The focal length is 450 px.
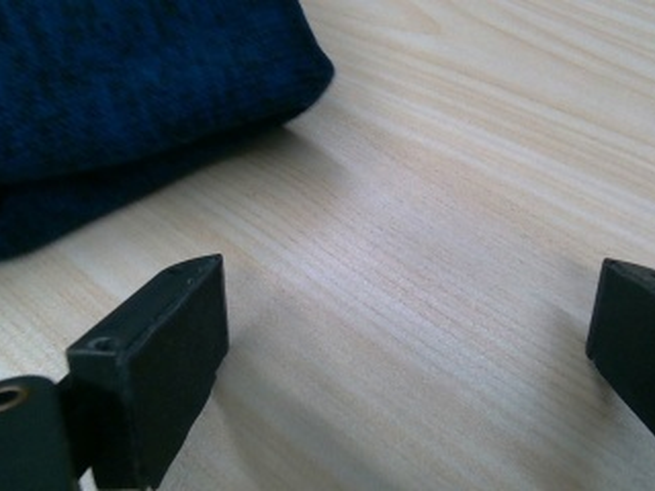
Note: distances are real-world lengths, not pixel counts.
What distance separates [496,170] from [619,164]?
3.6cm

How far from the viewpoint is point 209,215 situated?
0.402 feet

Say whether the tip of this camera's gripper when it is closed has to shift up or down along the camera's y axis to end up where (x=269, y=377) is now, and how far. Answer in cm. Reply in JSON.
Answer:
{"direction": "down", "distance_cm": 2.3}

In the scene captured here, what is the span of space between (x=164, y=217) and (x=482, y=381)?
0.091 metres

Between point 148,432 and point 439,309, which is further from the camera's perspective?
point 439,309

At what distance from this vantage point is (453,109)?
0.444ft

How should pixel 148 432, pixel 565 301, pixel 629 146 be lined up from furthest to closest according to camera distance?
pixel 629 146 > pixel 565 301 > pixel 148 432

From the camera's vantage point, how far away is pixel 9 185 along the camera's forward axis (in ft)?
0.420

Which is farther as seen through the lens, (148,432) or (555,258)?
(555,258)

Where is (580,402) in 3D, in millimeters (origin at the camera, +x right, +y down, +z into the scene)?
(55, 34, 93)

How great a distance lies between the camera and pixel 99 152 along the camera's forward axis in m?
0.119

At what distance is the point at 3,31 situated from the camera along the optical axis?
125mm

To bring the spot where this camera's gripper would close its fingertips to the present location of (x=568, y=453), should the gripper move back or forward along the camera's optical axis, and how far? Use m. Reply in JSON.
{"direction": "back", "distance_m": 0.023}

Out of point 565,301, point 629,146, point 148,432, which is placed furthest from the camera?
point 629,146

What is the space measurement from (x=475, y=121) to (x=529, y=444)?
0.091 m

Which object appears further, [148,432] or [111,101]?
[111,101]

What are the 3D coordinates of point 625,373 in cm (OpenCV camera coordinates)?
(5.2, 2.2, 7.4)

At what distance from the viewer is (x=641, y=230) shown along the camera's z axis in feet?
0.363

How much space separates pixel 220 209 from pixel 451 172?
0.213 feet

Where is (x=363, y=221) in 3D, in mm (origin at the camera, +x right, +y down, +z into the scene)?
(10, -6, 118)

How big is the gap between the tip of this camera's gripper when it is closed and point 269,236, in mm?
35

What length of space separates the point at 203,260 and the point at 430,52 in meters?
0.112

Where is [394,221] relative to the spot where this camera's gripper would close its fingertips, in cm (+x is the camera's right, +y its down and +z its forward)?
(0.0, -1.3, 0.6)

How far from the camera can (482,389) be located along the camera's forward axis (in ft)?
0.313

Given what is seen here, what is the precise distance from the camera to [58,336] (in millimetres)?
109

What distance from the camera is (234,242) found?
0.118 m

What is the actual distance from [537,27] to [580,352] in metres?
0.117
